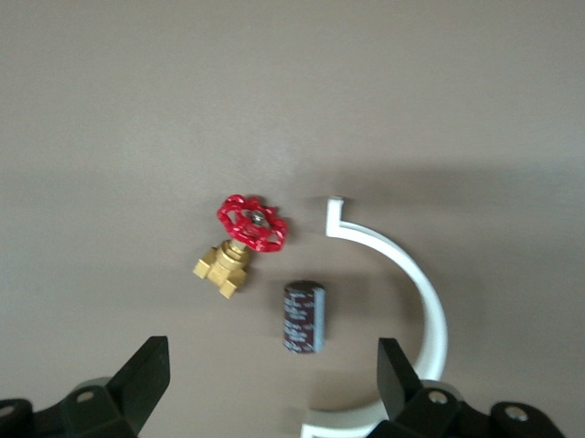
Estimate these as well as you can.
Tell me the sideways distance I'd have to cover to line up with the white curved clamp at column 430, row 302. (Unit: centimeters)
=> Right by 10.3 centimeters
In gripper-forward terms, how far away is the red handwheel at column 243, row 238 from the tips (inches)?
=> About 2.6 inches
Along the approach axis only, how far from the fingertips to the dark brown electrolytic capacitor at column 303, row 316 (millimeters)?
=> About 83 millimeters
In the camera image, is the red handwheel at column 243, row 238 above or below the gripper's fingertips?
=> Above
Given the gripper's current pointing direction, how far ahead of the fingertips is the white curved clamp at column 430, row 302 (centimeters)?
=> About 7.8 centimeters
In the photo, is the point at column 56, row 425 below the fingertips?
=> Yes
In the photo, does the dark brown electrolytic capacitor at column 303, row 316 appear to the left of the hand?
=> No
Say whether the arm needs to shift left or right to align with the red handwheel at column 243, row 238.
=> Left
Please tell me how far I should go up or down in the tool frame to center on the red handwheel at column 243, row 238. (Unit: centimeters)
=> Up by 4.7 centimeters
